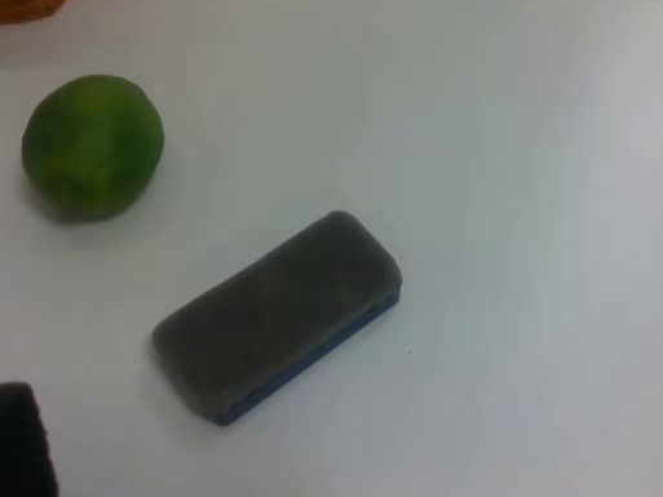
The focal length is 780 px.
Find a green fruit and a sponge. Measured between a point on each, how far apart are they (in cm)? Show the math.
Green fruit: pixel (91, 145), depth: about 31.3 cm
Sponge: pixel (278, 314), depth: about 31.0 cm
Difference across the image: about 10.0 cm
Depth difference = 31.3 - 31.0 = 0.3 cm
Distance = sqrt(difference across the image^2 + depth difference^2) = sqrt(10.0^2 + 0.3^2) = 10.0 cm
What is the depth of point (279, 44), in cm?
39.3
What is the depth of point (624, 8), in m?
0.429
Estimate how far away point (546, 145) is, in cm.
38.5
